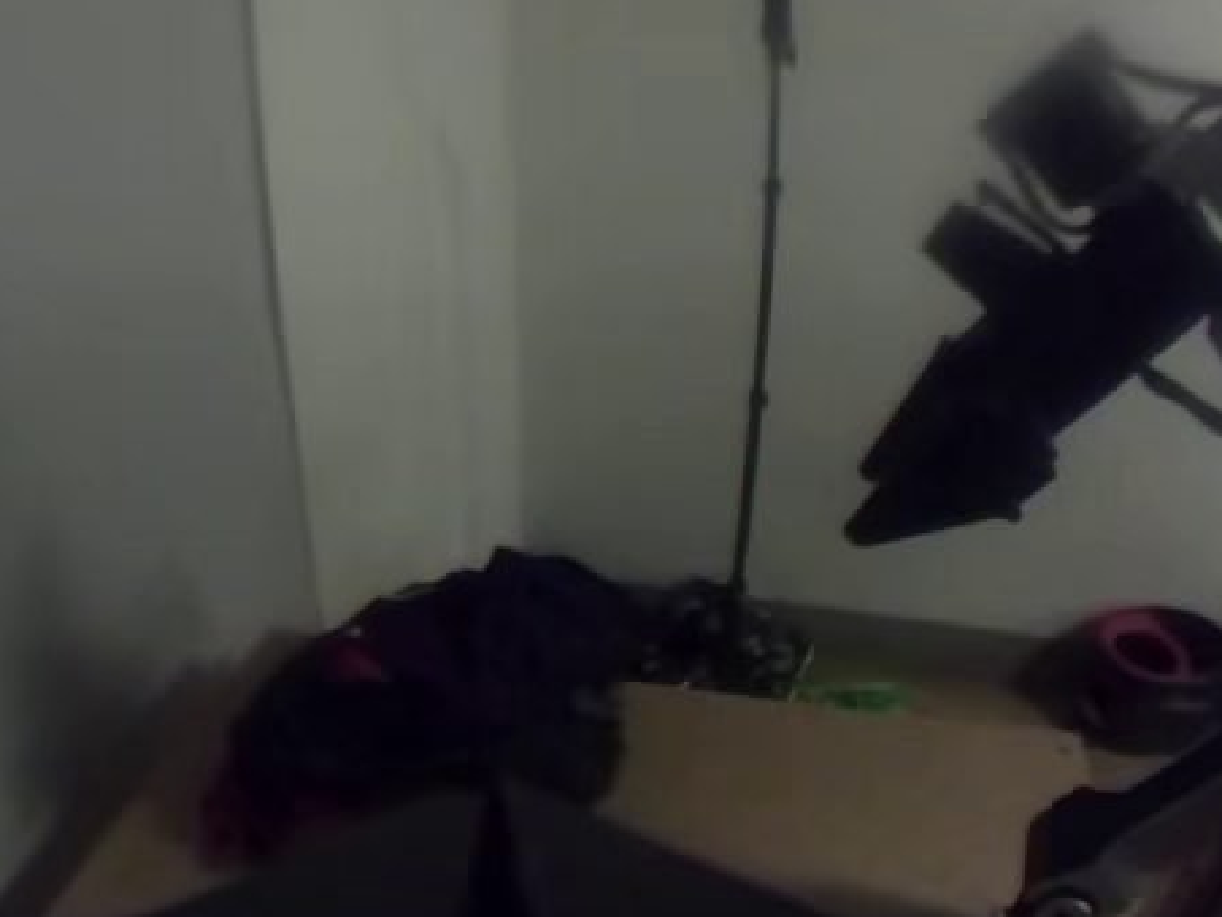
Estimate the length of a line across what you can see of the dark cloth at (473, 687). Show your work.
Physical span ≈ 29.9 cm
Endpoints: (233, 728), (630, 662)
Apparent span = √((630 − 233)² + (728 − 662)²) = 402 px
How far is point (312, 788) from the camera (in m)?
0.599
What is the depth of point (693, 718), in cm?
75.5
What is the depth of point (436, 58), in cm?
135.4
